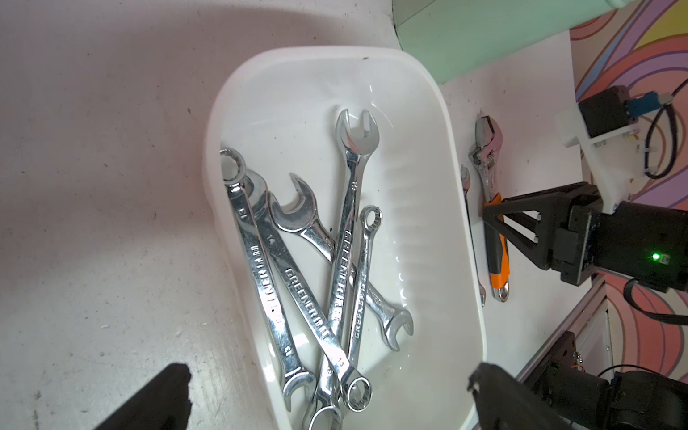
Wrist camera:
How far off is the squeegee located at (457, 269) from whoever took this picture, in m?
I can't see the squeegee here.
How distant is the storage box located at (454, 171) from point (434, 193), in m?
About 0.022 m.
